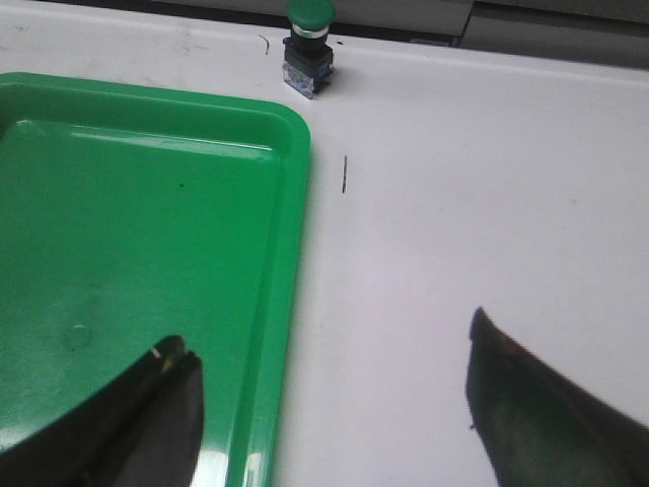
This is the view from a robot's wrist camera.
Operator: If this photo were printed as a transparency, would the green tray @ (152,202) appear on the right or left when viewed face-up?
Robot: left
Operator: Scanning this image left to right, as in English, would you reach the green tray @ (152,202) after or before the centre?
Robot: before
